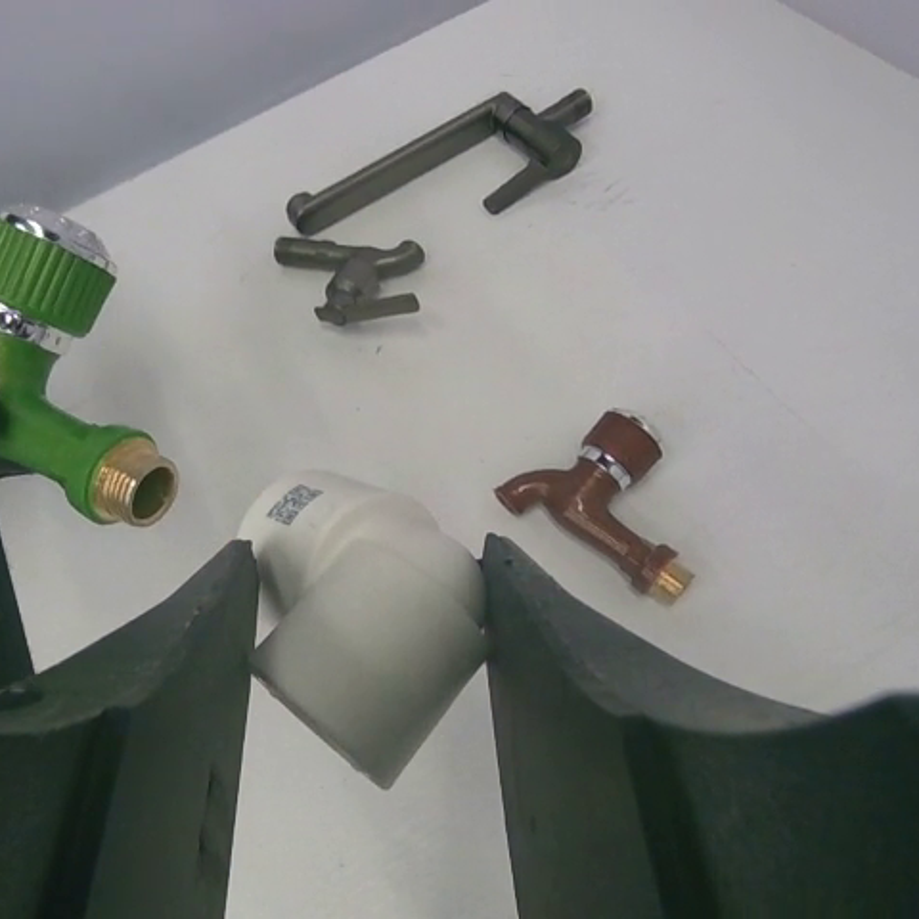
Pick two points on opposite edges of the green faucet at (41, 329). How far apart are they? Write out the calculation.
Real size ≈ 9.0 cm
Endpoints: (5, 209), (99, 521)
Size in the image = sqrt((99 - 5)^2 + (521 - 209)^2) = 326 px
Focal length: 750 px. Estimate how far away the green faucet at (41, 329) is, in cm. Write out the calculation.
Distance from the camera = focal length * real size / size in the image = 750 * 9.0 / 326 = 20.7 cm
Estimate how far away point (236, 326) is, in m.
0.522
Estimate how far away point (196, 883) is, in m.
0.093
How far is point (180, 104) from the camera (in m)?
0.669
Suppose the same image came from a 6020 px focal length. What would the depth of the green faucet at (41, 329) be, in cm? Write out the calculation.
Distance from the camera = focal length * real size / size in the image = 6020 * 9.0 / 326 = 166.2 cm
